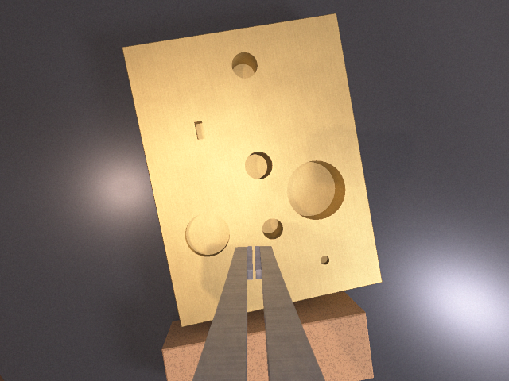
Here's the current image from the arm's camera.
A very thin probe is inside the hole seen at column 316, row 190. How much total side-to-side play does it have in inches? About 1.5 in
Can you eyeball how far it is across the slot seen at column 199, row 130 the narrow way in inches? About 0.2 in
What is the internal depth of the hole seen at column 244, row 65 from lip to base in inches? About 0.8 in
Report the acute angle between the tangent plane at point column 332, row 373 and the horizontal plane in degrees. About 0°
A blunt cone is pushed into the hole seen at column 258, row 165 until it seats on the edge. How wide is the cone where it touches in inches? About 0.7 in
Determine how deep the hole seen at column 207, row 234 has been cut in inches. About 0.2 in
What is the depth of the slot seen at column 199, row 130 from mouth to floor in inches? About 0.3 in
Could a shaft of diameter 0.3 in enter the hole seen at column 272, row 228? Yes
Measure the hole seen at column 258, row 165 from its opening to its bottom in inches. About 1.1 in
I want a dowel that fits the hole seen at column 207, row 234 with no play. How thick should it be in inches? About 1.1 in
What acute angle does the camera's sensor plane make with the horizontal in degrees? About 5°
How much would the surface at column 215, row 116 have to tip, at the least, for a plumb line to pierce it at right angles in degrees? About 0°
